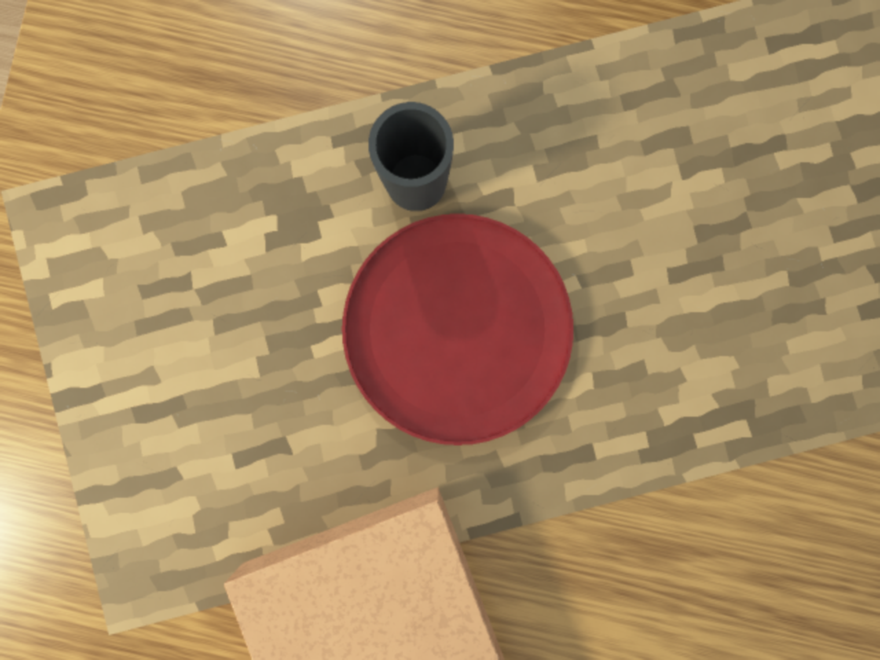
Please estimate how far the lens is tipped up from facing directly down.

2°.

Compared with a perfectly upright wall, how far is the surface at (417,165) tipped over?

90°.

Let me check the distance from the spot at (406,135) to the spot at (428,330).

12.4 centimetres.

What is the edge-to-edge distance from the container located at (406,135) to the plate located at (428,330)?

0.7 centimetres.

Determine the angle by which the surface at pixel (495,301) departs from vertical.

90°.

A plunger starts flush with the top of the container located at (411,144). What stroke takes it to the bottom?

7.2 centimetres.

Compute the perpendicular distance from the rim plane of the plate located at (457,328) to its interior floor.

0.9 centimetres.

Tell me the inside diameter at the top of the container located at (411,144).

3.9 centimetres.

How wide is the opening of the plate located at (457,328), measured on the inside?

14.6 centimetres.

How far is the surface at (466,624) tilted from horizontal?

0°.

